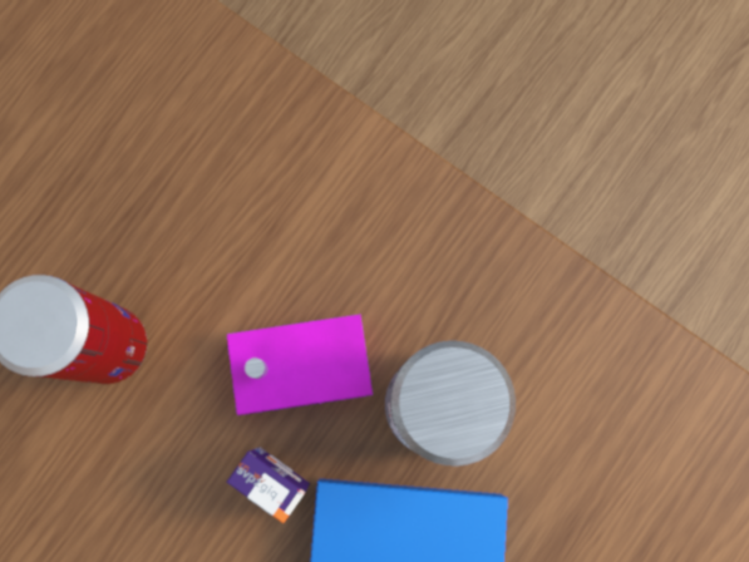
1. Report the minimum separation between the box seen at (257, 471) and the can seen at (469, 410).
64 mm.
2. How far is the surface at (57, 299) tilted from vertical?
90°.
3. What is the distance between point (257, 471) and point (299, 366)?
77 mm.
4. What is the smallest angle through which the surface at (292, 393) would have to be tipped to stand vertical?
90°.
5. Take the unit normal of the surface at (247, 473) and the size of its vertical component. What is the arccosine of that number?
0°.
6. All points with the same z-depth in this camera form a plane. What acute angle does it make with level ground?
9°.
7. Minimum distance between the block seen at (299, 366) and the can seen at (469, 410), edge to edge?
9 mm.
